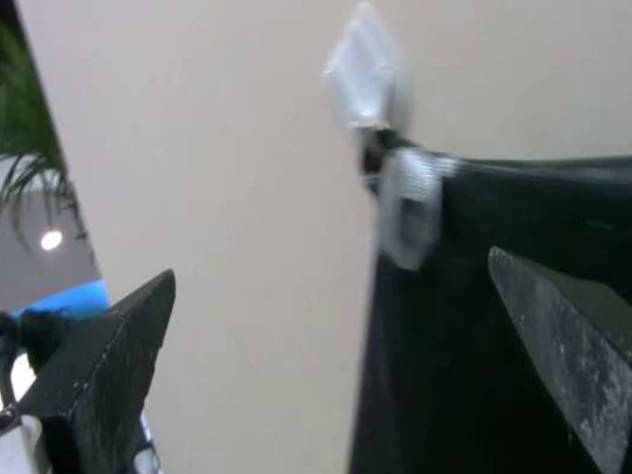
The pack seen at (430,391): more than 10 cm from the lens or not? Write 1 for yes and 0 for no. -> 1
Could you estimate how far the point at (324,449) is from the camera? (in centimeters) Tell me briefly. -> The point at (324,449) sits 26.7 cm from the camera.
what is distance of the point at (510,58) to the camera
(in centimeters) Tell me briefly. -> Along the camera's viewing axis, the point at (510,58) is 14.8 cm out.
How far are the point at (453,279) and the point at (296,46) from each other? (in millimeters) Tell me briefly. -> The estimated distance from the point at (296,46) to the point at (453,279) is 146 mm.
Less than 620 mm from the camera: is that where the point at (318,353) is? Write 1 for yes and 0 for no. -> 1
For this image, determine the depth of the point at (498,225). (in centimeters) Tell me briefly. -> The point at (498,225) appears at a camera distance of 14.3 cm.
